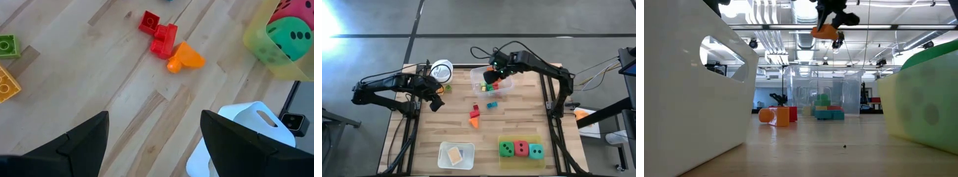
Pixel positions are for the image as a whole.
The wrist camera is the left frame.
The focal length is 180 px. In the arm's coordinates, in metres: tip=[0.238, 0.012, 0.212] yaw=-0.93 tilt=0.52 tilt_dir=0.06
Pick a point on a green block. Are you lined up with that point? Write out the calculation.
Green block: pixel (4, 45)
Spot straight below the gripper: (108, 106)
Error right in the image ≈ -0.163 m
Error up in the image ≈ 0.094 m
Image right, in the arm's axes = (cos(yaw), sin(yaw)) = (cos(-0.93), sin(-0.93)) = (0.598, -0.802)
Image up, in the arm's axes = (-sin(yaw), cos(yaw)) = (0.802, 0.598)
Move = error right × image right + error up × image up = -0.163 × (0.598, -0.802) + 0.094 × (0.802, 0.598) = (-0.022, 0.187) m
Target = tip + move = (0.238, 0.012) + (-0.022, 0.187) = (0.216, 0.199) m
Length of the move = √((-0.022)² + 0.187²) = 0.188 m
Lined up (within 0.02 m)? 0.188 ≥ 0.02, so no
